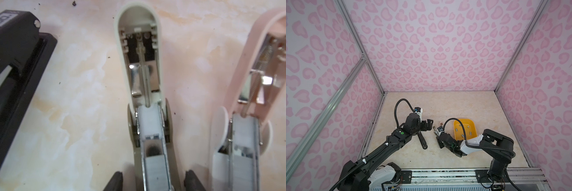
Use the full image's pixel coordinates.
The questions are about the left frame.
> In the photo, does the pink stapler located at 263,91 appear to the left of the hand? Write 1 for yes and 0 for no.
0
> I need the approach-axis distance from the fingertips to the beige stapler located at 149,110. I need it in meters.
About 0.020m
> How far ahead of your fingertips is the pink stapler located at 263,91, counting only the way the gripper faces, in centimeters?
About 1.2cm
